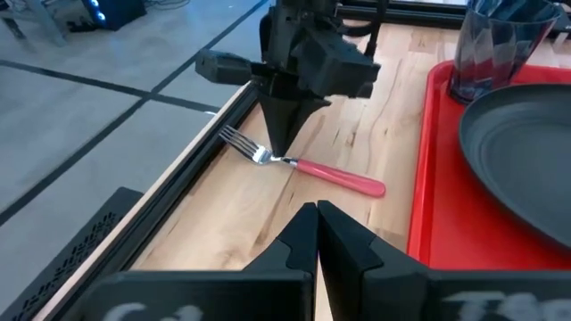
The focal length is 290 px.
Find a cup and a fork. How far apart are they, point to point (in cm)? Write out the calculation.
Cup: at (506, 26), depth: about 30.7 cm
Fork: at (256, 152), depth: about 34.7 cm
Difference across the image: about 30.3 cm
Depth difference = 34.7 - 30.7 = 4.0 cm
Distance = sqrt(difference across the image^2 + depth difference^2) = sqrt(30.3^2 + 4.0^2) = 30.6 cm
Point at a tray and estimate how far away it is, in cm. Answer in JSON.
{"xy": [468, 235], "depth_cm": 26.0}
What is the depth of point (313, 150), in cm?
34.8
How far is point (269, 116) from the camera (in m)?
0.304
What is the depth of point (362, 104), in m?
0.403
